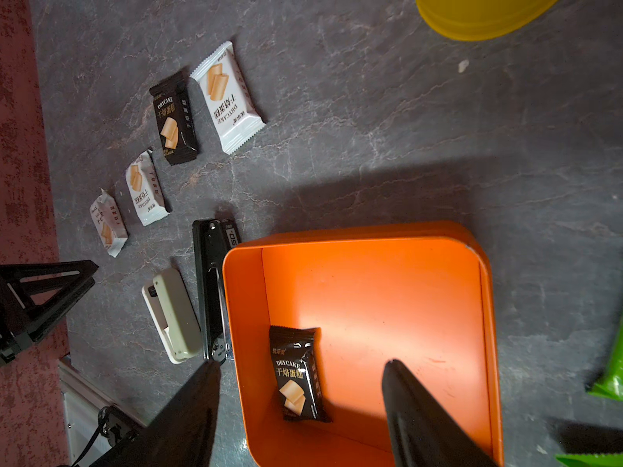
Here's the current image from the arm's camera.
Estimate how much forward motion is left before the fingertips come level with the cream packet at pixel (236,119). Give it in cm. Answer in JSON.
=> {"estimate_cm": 20.4}
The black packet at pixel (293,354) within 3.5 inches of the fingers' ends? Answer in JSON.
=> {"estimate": false}
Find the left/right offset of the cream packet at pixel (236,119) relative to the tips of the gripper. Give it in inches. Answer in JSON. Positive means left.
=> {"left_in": 2.4}
